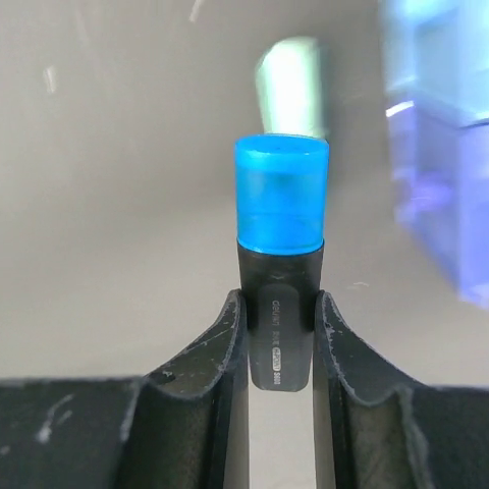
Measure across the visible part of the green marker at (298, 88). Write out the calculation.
Actual size ≈ 3.1 cm
Opposite edges: (256, 92), (322, 86)
Size in the image = √((322 − 256)² + (92 − 86)²) = 66 px
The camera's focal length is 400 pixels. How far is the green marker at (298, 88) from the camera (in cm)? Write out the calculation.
Depth = focal length × actual size ÷ size in the image = 400 × 3.1 ÷ 66 = 18.8 cm
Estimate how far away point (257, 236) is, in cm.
11.8
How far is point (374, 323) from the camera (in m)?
0.262
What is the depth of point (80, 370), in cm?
24.8
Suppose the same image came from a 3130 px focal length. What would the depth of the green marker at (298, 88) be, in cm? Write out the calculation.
Depth = focal length × actual size ÷ size in the image = 3130 × 3.1 ÷ 66 = 147.0 cm
